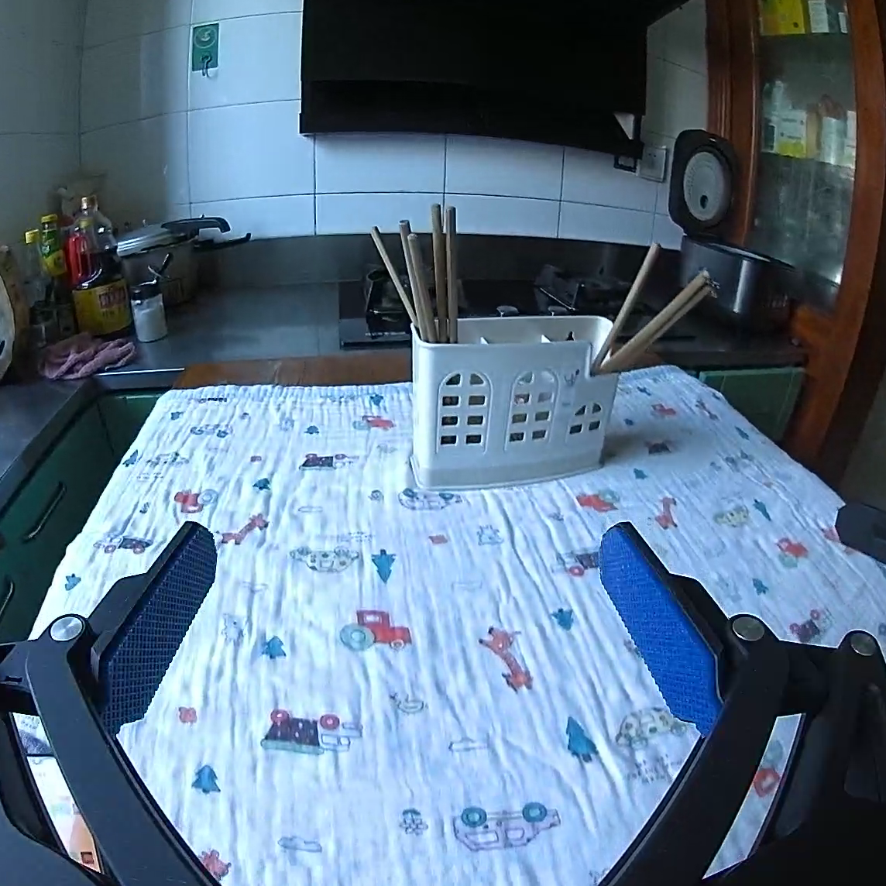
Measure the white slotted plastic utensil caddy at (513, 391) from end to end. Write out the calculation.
Physical size ≈ 15.9 cm
Edge pixels: (513, 317), (515, 484)
Size in pixels = sqrt((515 - 513)^2 + (484 - 317)^2) = 167 px
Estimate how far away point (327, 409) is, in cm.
57.4
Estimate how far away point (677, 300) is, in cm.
35.8
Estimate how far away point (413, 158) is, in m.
1.113
